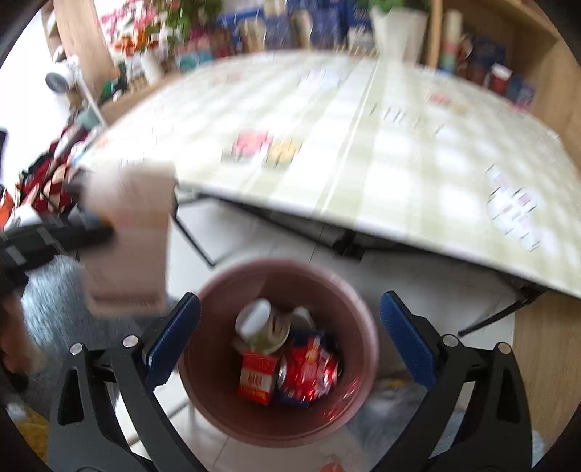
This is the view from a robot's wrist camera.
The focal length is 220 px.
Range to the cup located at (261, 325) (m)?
The depth is 0.328 m.

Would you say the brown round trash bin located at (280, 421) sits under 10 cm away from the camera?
nope

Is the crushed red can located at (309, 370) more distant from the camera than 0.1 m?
yep

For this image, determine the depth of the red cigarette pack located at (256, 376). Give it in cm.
The depth is 31.7 cm.

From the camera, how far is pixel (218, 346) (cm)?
Roughly 33.7 cm from the viewpoint.

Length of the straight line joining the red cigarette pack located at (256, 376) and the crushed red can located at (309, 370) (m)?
Estimated: 0.089 m.

